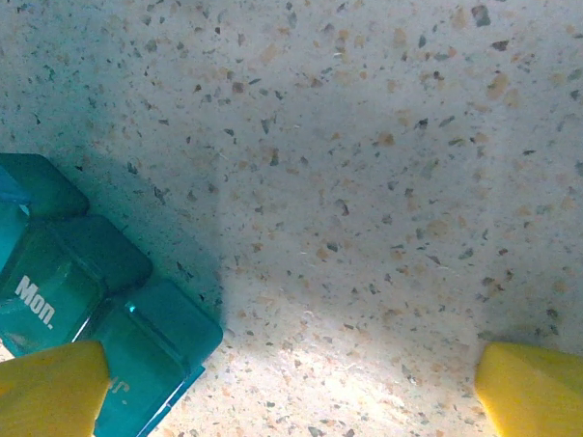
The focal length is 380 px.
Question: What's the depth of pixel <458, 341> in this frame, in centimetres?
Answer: 9.2 cm.

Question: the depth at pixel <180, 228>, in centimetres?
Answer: 11.0 cm.

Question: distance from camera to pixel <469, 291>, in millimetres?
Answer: 90 mm.

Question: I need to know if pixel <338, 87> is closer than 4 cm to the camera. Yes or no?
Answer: No.

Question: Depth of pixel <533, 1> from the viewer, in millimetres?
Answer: 79 mm.

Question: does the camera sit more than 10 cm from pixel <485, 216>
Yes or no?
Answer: No.

